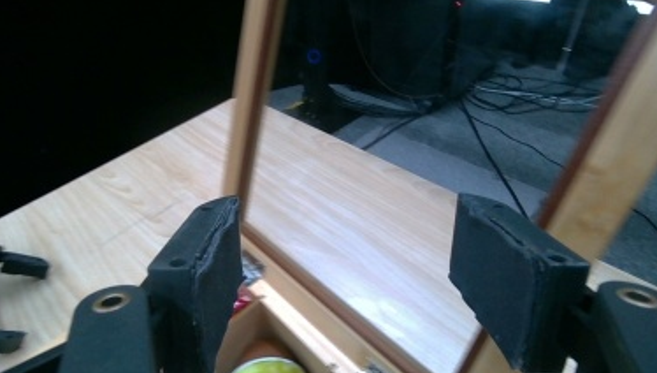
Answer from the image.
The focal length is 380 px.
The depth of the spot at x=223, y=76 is 137.0 centimetres.
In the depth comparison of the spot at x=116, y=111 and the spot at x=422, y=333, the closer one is the spot at x=422, y=333.
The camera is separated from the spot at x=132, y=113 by 117.4 centimetres.
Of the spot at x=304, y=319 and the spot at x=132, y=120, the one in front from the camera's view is the spot at x=304, y=319.
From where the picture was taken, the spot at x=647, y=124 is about 12.6 centimetres away.
